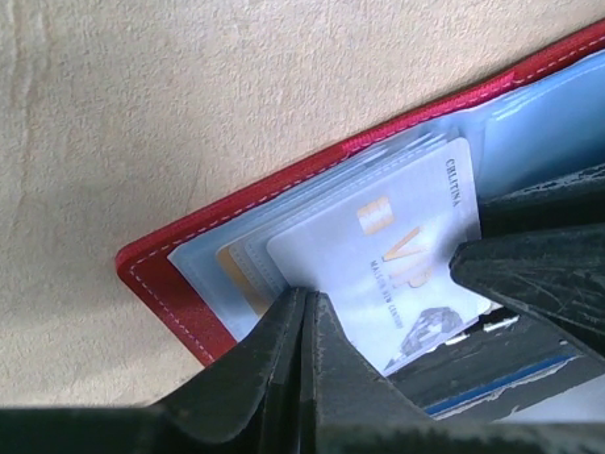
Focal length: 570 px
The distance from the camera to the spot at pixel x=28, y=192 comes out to 10.8 centimeters.
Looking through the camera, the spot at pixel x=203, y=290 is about 14.1 centimeters away.
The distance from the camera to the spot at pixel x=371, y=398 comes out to 8.0 centimeters.
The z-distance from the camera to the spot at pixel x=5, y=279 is 12.1 centimeters.
